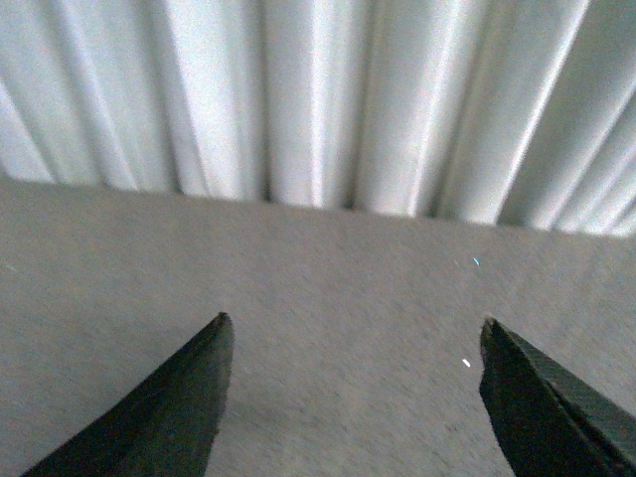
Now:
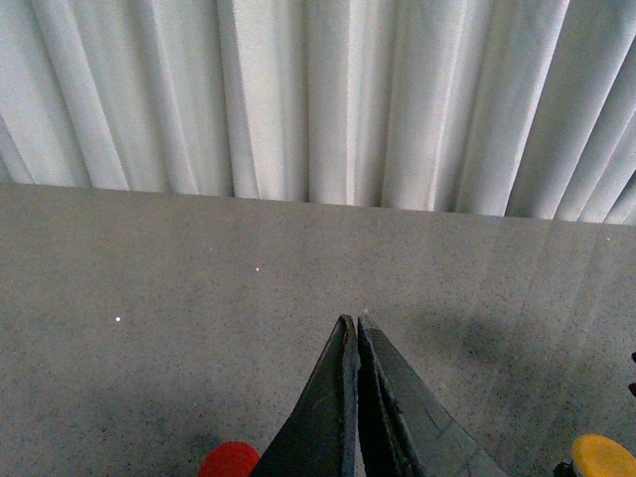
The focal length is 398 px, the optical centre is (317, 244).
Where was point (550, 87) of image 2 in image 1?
[561, 79]
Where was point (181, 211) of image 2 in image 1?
[115, 212]
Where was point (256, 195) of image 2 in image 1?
[204, 192]
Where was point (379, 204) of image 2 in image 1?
[351, 206]
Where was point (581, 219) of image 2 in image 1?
[582, 231]
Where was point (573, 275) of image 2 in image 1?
[572, 309]
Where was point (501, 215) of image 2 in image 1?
[490, 223]
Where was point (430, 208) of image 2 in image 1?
[410, 212]
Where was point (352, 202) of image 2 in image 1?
[320, 202]
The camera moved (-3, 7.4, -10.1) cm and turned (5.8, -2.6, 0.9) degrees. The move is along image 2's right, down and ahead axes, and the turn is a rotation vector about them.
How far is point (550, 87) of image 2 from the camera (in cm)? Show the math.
In image 1: (561, 79)
Lens distortion: small
Without the rotation = (561, 79) rotated by (-5.8, 2.6, -0.9) degrees = (575, 117)
Disparity in y = 117 - 87 = 30 px
Pixels from centre = 117 - 244 = -127 px
Depth = (focal length * move down - pixels from centre * move ahead) / disparity = (398 * 7.4 - (-127) * (-10.1)) / 30 = (2945.2 - 1282.7) / 30 = 1662.5 / 30 = 55.4 cm
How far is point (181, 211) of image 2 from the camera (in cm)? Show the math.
In image 1: (115, 212)
Lens distortion: small
Without the rotation = (115, 212) rotated by (-5.8, 2.6, -0.9) degrees = (138, 256)
Disparity in y = 256 - 211 = 45 px
Pixels from centre = 256 - 244 = 12 px
Depth = (focal length * move down - pixels from centre * move ahead) / disparity = (398 * 7.4 - 12 * (-10.1)) / 45 = (2945.2 - (-121.2)) / 45 = 3066.4 / 45 = 68.1 cm
